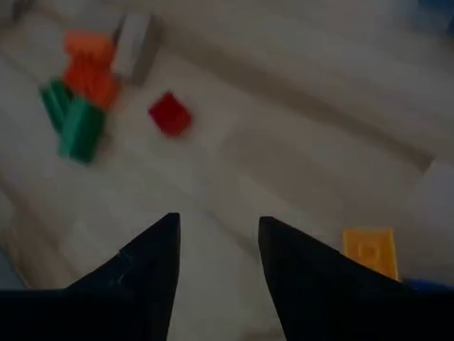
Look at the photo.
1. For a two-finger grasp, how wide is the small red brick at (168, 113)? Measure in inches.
1.5
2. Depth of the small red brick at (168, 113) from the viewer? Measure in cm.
29.3
